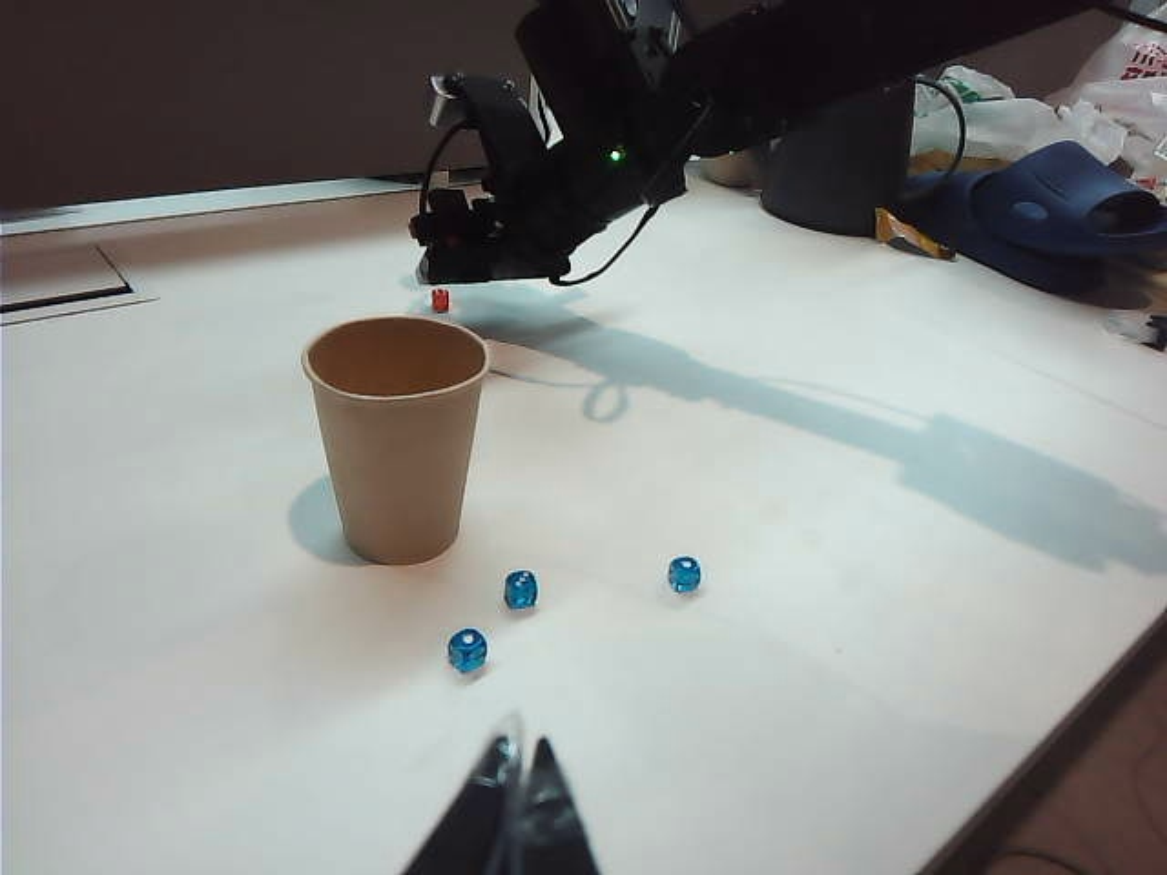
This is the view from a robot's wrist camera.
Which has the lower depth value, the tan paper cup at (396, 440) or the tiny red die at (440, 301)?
the tan paper cup

